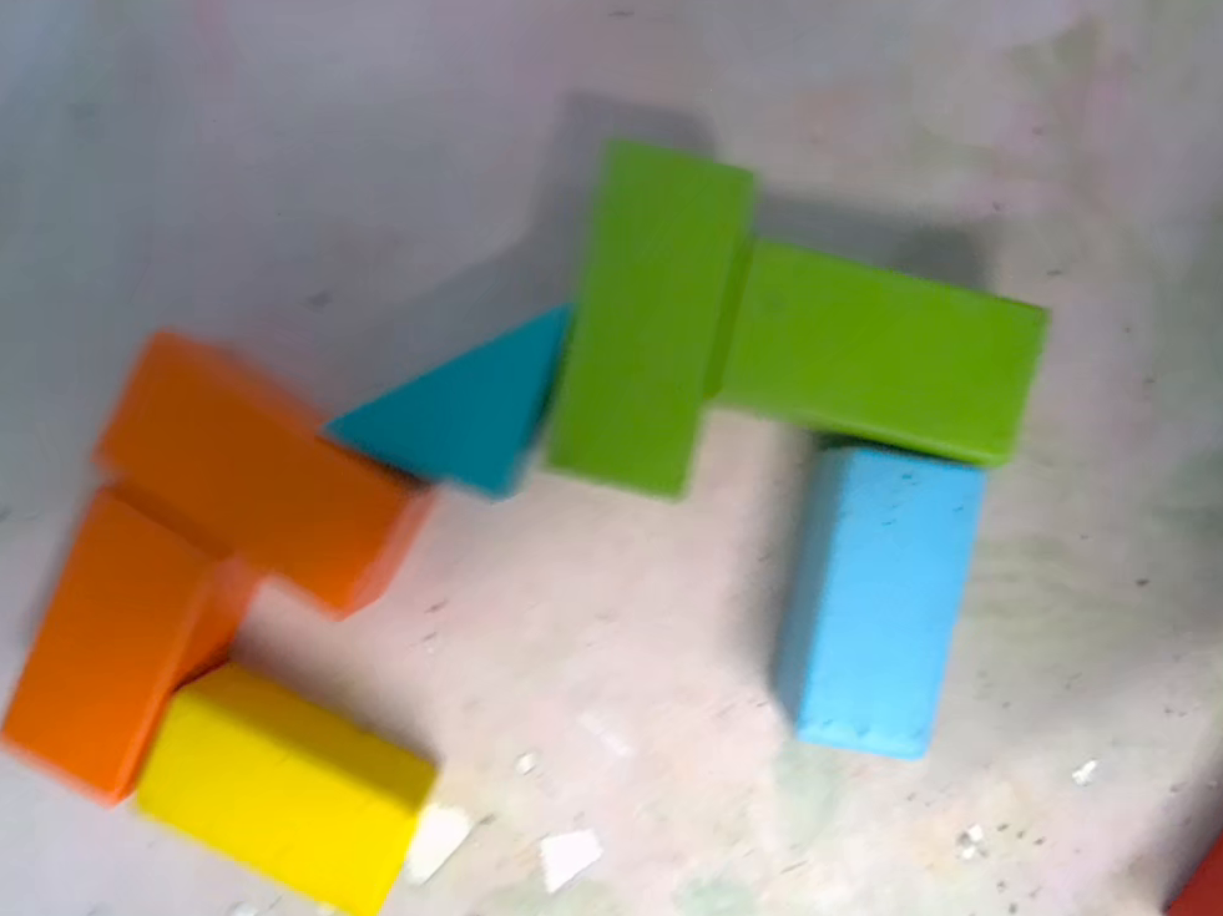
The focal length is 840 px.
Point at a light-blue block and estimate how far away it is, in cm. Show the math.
Position in the image: (895, 509)
Edge pixels: (847, 748), (903, 453)
Apparent size = sqrt((903 - 847)^2 + (748 - 453)^2) = 300 px
Physical size ≈ 5.8 cm
Distance = focal length * physical size / apparent size = 840 * 5.8 / 300 = 16.2 cm
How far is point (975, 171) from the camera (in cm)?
18.3
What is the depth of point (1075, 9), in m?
0.177
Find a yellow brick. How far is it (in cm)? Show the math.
Position in the image: (272, 778)
Edge pixels: (161, 724), (406, 847)
Apparent size = sqrt((406 - 161)^2 + (847 - 724)^2) = 274 px
Physical size ≈ 5.7 cm
Distance = focal length * physical size / apparent size = 840 * 5.7 / 274 = 17.5 cm
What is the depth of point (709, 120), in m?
0.182
